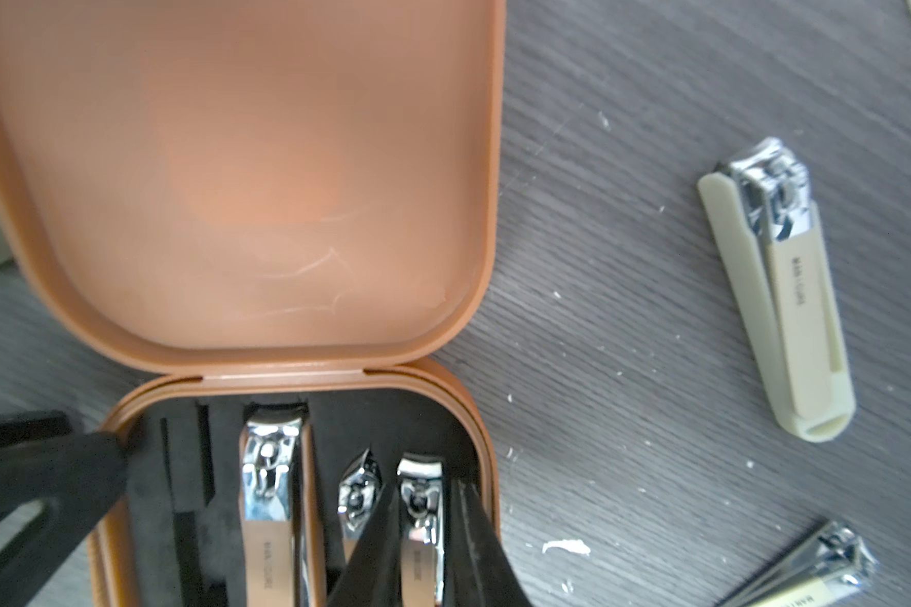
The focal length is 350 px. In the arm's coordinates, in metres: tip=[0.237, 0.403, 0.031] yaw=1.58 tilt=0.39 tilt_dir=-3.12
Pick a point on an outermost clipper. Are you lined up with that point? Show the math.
Outermost clipper: at (420, 536)
Going straight down, the gripper lands at: (442, 497)
Error right in the picture ~ -0.006 m
Error up in the picture ~ -0.006 m
Picture right, in the arm's axes = (cos(yaw), sin(yaw)) = (cos(1.58), sin(1.58)) = (-0.009, 1.000)
Picture up, in the arm's axes = (-sin(yaw), cos(yaw)) = (-1.000, -0.009)
Move = error right * picture right + error up * picture up = -0.006 * (-0.009, 1.000) + (-0.006) * (-1.000, -0.009) = (0.006, -0.006) m
New position = tip + move = (0.237, 0.403) + (0.006, -0.006) = (0.243, 0.397) m
Length of the move = sqrt(0.006**2 + (-0.006)**2) = 0.008 m
Lined up (within 0.02 m)? 0.008 < 0.02, so yes
